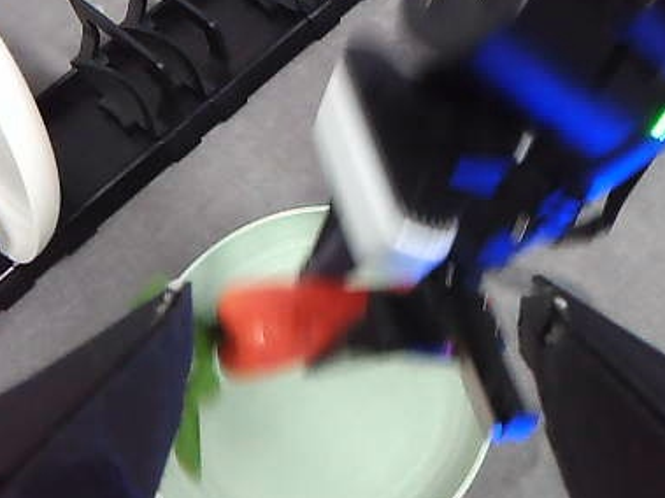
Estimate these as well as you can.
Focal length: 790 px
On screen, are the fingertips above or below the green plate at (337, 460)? Above
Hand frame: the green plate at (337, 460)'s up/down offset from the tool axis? 9 inches down
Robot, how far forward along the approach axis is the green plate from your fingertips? 9 inches
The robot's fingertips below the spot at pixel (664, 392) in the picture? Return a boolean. False
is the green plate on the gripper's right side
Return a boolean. False
